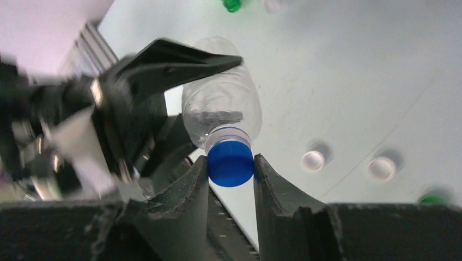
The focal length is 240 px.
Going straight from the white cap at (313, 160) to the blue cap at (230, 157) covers 25.3 centimeters.
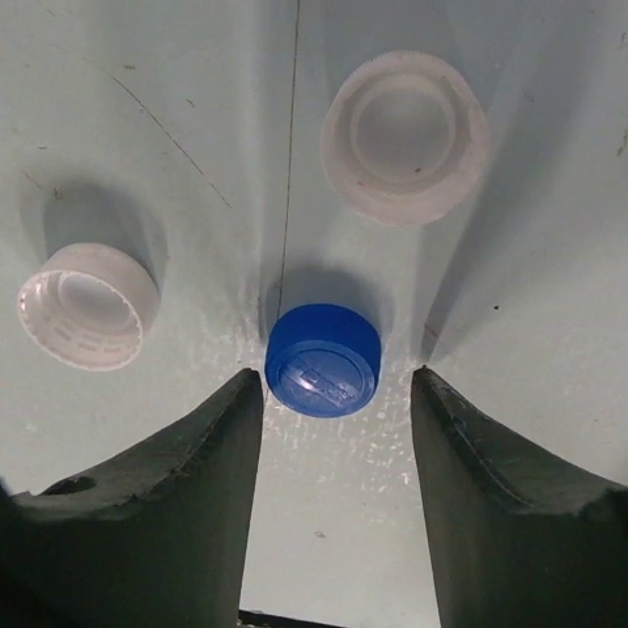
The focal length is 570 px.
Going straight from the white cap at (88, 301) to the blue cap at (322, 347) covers 6.3 centimeters.
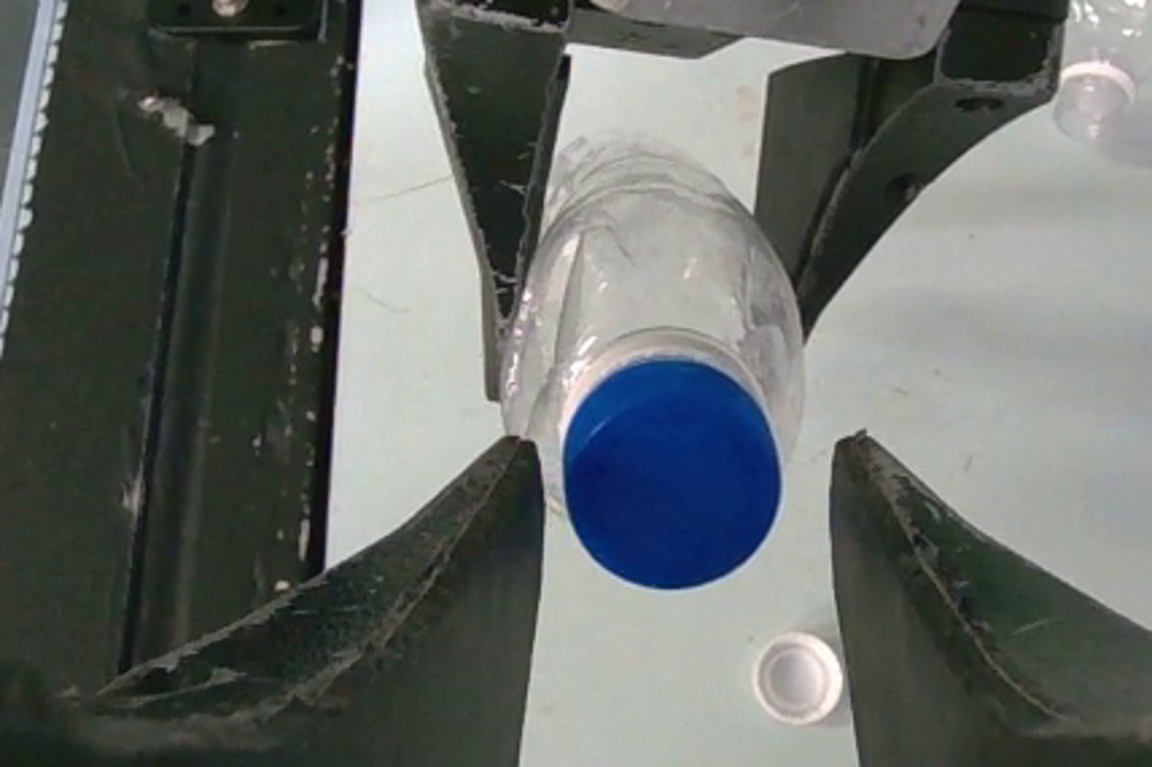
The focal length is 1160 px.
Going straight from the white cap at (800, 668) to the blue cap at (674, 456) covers 28.8 centimeters.
